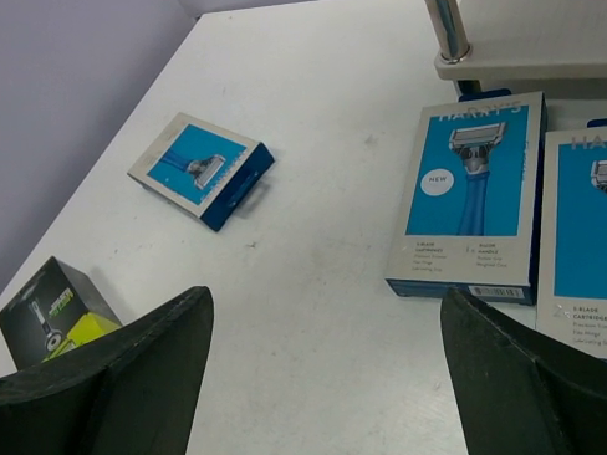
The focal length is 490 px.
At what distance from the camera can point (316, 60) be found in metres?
0.67

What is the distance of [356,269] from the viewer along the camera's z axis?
45.6 centimetres

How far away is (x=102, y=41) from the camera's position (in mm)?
822

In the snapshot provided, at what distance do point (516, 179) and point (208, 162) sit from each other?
0.36m

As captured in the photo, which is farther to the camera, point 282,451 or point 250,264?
point 250,264

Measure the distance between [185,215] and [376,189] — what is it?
25.4 centimetres

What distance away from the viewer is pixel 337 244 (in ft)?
1.58

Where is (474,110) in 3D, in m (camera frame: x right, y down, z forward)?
(0.158, -0.108, 0.444)

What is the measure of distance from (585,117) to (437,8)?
16.3 centimetres

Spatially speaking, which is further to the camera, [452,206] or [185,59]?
[185,59]

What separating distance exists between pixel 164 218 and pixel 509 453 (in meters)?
0.59

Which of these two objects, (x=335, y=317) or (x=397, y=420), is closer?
(x=397, y=420)

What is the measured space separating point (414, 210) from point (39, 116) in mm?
631

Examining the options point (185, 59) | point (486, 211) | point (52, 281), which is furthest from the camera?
point (185, 59)

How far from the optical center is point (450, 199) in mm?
405

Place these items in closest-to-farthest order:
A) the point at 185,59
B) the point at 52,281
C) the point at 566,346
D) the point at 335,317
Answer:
1. the point at 566,346
2. the point at 335,317
3. the point at 52,281
4. the point at 185,59

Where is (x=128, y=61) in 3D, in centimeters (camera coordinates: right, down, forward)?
(-30.3, -28.9, 86.3)

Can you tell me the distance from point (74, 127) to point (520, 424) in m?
0.86

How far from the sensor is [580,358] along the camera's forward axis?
0.279ft

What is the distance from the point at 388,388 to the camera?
0.38 m

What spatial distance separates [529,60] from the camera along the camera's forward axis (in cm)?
40.7

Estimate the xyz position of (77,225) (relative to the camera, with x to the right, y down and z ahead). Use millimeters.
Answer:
(-329, -3, 728)

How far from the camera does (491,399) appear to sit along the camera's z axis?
0.10 m
